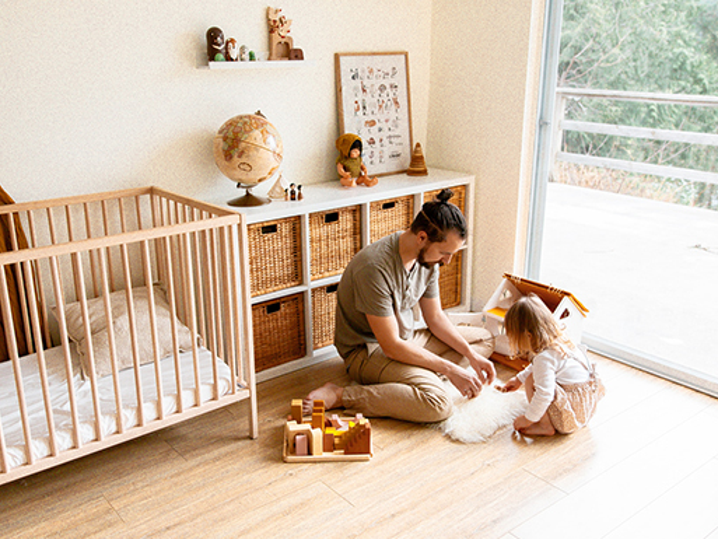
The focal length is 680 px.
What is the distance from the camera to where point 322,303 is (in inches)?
120

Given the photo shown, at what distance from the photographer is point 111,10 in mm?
2534

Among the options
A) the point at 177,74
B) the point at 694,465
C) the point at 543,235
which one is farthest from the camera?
the point at 543,235

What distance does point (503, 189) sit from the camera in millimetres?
3325

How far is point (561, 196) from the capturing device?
3.25 m

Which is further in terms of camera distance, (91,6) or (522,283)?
(522,283)

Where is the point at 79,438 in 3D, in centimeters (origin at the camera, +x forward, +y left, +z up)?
(206, 85, -51)

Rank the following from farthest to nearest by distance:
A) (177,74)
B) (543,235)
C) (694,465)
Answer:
(543,235)
(177,74)
(694,465)

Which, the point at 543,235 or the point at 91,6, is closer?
the point at 91,6

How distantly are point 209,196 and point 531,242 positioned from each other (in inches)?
61.9

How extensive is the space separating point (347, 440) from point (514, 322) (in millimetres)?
705

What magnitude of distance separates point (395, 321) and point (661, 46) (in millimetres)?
1559

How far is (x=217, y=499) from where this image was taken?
212 centimetres

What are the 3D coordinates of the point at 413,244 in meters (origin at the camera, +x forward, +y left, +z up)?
(2.50, -0.20, 0.09)

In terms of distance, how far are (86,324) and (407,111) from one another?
6.78 feet

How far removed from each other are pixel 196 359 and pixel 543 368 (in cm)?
118

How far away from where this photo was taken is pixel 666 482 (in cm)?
220

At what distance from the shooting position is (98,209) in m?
2.66

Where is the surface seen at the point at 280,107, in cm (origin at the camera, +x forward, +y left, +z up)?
(307, 35, 73)

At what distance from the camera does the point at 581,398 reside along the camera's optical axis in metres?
2.43

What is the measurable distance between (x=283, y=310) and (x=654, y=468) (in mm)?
1531

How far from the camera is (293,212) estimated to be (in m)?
2.76
